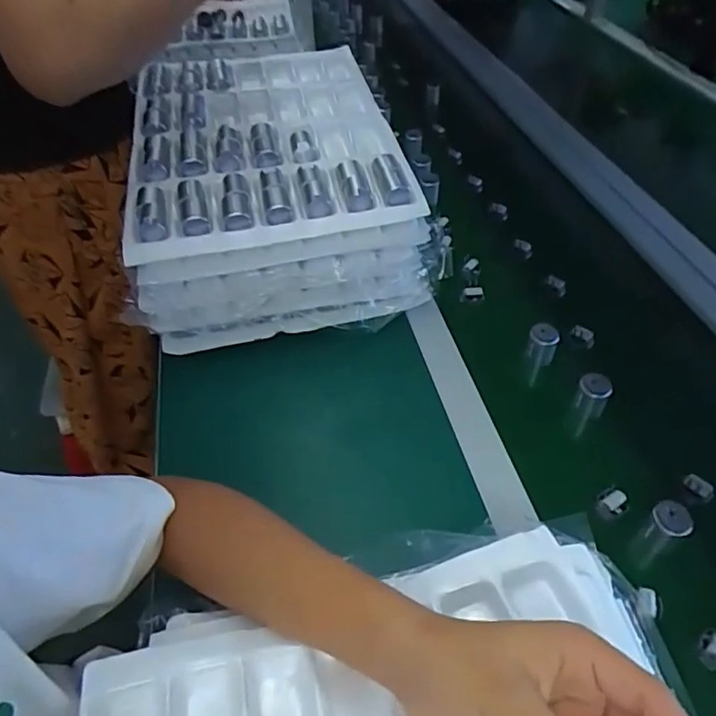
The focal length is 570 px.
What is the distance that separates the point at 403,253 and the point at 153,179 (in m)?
0.309

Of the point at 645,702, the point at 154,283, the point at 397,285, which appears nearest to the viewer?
the point at 645,702

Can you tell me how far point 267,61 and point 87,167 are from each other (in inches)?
15.31

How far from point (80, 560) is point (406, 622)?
201 millimetres

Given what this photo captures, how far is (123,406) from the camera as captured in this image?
0.861 metres

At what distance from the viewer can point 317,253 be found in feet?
2.037

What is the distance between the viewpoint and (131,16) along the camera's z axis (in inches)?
20.79

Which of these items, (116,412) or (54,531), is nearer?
(54,531)

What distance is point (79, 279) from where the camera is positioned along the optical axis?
29.37 inches

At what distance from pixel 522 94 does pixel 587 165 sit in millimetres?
428

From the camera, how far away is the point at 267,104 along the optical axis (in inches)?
33.38

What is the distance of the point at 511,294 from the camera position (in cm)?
73.8

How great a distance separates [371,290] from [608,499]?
0.330 m

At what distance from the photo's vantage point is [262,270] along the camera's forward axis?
0.620 m

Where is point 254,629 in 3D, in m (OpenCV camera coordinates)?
(-0.069, 0.182, 0.385)

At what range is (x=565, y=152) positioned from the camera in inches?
41.97

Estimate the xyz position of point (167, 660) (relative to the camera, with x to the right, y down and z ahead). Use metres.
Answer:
(-0.120, 0.190, 0.362)

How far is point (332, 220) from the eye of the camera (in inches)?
24.04

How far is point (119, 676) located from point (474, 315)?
1.770 feet

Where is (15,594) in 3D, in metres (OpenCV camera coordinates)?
(-0.180, 0.124, 0.302)

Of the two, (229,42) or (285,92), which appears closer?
(285,92)

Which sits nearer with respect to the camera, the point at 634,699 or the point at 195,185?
the point at 634,699

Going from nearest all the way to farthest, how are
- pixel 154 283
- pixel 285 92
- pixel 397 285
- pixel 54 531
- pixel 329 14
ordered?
pixel 54 531 < pixel 154 283 < pixel 397 285 < pixel 285 92 < pixel 329 14
